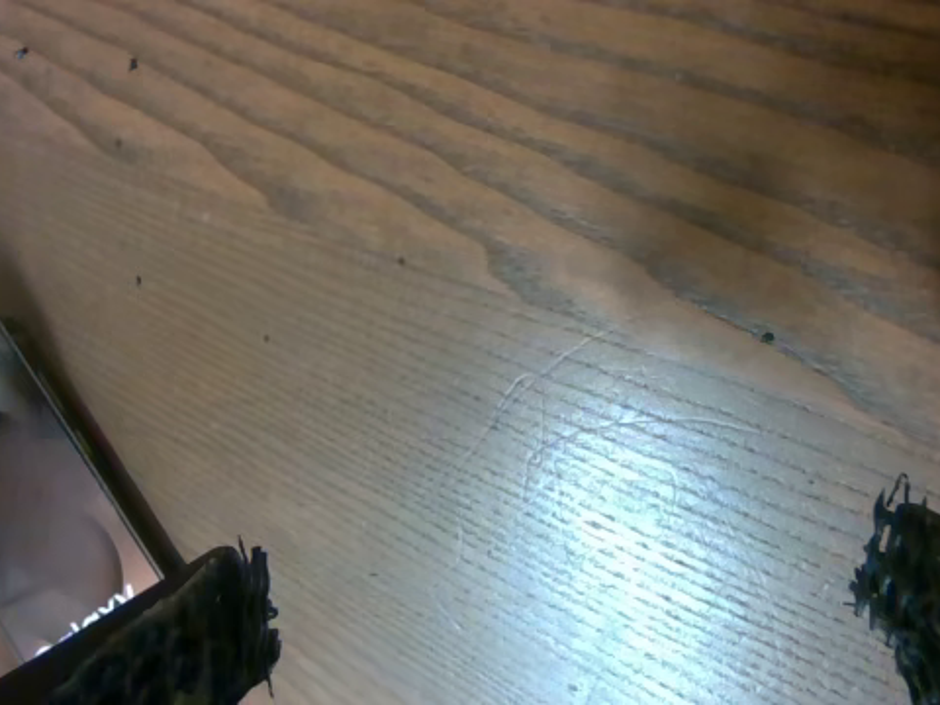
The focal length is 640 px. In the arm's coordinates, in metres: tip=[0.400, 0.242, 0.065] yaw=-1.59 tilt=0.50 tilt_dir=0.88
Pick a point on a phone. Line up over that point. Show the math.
Phone: pixel (44, 519)
Going straight down, the gripper lands at: (658, 456)
Offset right in the image ≈ -0.263 m
Offset up in the image ≈ -0.060 m
Image right, in the arm's axes = (cos(yaw), sin(yaw)) = (cos(-1.59), sin(-1.59)) = (-0.019, -1.000)
Image up, in the arm's axes = (-sin(yaw), cos(yaw)) = (1.000, -0.019)
Move = offset right · image right + offset up · image up = -0.263 · (-0.019, -1.000) + (-0.060) · (1.000, -0.019) = (-0.055, 0.264) m
New position = tip + move = (0.400, 0.242) + (-0.055, 0.264) = (0.345, 0.506) m
Distance to move = √((-0.055)² + 0.264²) = 0.270 m
Already lined up (within 0.02 m)? 0.270 ≥ 0.02, so no
